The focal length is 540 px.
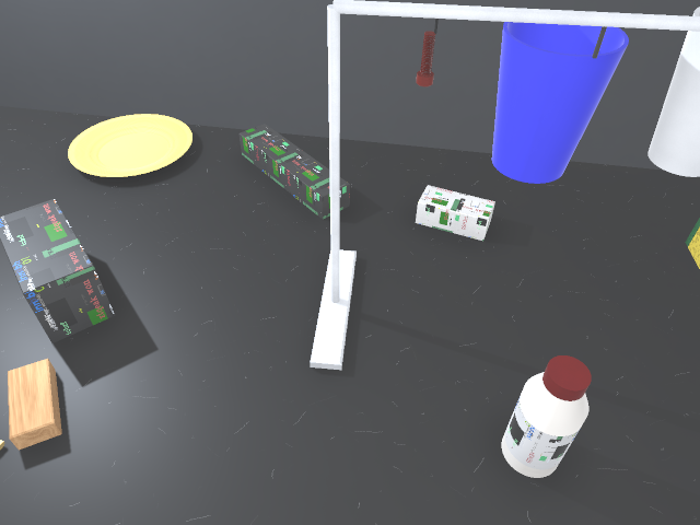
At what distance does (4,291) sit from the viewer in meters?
0.584

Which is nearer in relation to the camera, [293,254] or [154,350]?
[154,350]

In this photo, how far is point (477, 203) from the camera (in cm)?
65.4

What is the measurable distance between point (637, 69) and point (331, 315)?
0.610 metres

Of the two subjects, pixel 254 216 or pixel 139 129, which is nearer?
pixel 254 216

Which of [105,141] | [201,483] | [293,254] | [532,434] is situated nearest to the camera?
[532,434]

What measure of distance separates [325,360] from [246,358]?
7.9 cm

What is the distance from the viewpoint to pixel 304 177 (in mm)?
684

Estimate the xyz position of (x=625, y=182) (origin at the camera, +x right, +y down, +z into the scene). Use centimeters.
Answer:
(38.2, -11.2, 75.0)

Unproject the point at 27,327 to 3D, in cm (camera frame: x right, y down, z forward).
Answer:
(-32.7, 6.6, 54.9)

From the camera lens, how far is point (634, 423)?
0.479 m

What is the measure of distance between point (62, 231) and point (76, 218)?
0.143 metres

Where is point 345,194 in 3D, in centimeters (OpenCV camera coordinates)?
(-0.6, -8.6, 68.1)

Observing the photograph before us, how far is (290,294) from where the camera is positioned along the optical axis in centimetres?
58.7

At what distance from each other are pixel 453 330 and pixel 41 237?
425 millimetres

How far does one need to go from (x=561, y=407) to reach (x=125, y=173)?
609 mm

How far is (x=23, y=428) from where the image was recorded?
0.445 meters

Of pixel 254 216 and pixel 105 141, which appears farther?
pixel 105 141

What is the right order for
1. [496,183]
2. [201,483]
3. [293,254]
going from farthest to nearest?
[496,183]
[293,254]
[201,483]

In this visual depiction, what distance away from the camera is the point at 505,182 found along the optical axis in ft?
2.447

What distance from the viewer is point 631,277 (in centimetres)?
61.3

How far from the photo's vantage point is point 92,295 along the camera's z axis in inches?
20.86

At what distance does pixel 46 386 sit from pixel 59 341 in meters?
0.072
